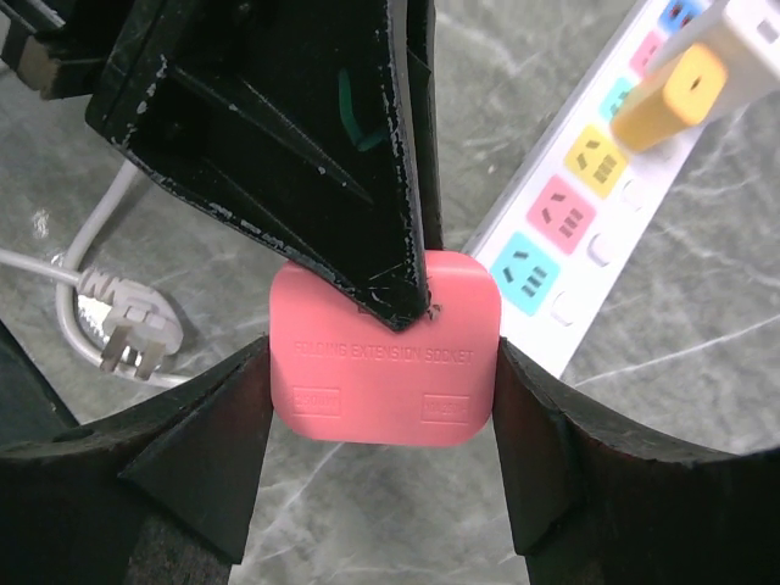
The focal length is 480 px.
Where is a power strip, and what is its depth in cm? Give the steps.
Pixel: (556, 240)
Edges: (542, 137), (658, 204)
Span in the image = √((658 − 542)² + (204 − 137)²) = 134 px
Physical span ≈ 8.0 cm
Distance from the camera = focal length × physical span / span in the image = 480 × 8.0 / 134 = 28.7 cm
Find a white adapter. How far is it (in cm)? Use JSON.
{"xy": [737, 29], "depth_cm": 23.9}
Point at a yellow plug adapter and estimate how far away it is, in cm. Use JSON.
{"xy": [675, 98], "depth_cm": 24.2}
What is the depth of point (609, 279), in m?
0.268
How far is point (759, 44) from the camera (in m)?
0.242
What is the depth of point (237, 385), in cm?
11.0
